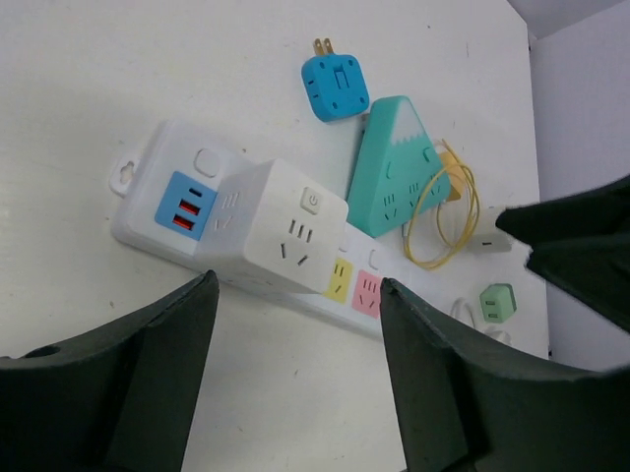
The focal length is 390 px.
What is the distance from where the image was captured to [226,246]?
198mm

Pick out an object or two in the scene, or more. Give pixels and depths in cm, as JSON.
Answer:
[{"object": "strip", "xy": [157, 211], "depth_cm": 21.9}, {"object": "cube", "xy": [281, 231], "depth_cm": 20.0}]

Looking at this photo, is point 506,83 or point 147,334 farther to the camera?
point 506,83

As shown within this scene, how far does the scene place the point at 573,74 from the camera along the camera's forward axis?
73.5cm

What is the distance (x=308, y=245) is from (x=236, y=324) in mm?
103

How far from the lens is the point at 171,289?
0.250 m

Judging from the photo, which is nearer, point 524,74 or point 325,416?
point 325,416

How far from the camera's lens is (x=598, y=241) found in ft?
0.599

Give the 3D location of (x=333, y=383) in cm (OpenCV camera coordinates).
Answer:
(1.7, 12.5, 33.1)

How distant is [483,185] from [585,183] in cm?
30.7

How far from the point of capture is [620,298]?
183mm

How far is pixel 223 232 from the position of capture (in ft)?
0.686

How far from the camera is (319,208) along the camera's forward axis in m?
0.218

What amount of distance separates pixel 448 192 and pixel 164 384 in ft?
1.245

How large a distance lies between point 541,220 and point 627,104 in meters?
0.617

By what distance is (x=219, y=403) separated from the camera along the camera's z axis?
263mm

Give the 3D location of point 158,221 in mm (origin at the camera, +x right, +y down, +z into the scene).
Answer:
(-88, -10, 219)

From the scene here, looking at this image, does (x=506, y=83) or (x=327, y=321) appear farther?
(x=506, y=83)
